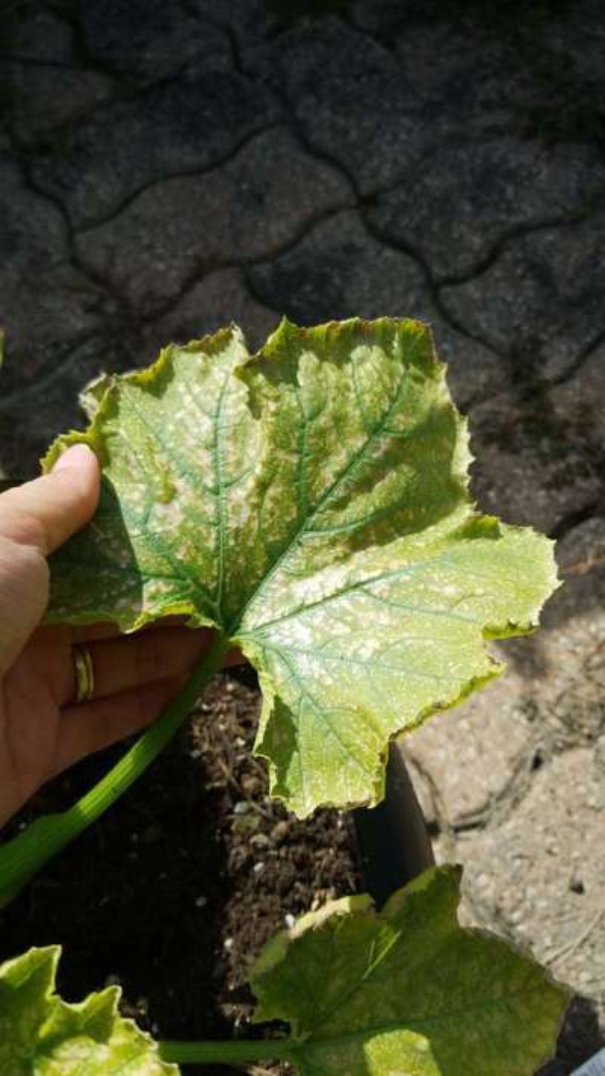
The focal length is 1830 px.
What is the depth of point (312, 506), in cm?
62.2
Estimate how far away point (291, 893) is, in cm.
70.9
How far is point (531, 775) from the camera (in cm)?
88.7
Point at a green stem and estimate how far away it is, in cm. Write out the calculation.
Pixel: (227, 1052)
Edge pixels: (161, 1054), (295, 1049)
Size in the image = √((295 - 161)² + (1054 - 1049)²) = 134 px
Real size ≈ 4.4 cm
Distance from the camera = focal length · real size / size in the image = 1830 · 4.4 / 134 = 60.1 cm
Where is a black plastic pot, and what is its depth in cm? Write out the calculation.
Pixel: (392, 834)
Edge pixels: (378, 907), (398, 745)
Size in the image = √((398 - 378)² + (907 - 745)²) = 163 px
Real size ≈ 6.3 cm
Distance from the camera = focal length · real size / size in the image = 1830 · 6.3 / 163 = 70.7 cm
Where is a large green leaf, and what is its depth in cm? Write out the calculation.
Pixel: (304, 538)
Edge pixels: (150, 370), (459, 696)
Size in the image = √((459 - 150)² + (696 - 370)²) = 449 px
Real size ≈ 15.2 cm
Distance from the camera = focal length · real size / size in the image = 1830 · 15.2 / 449 = 62.0 cm
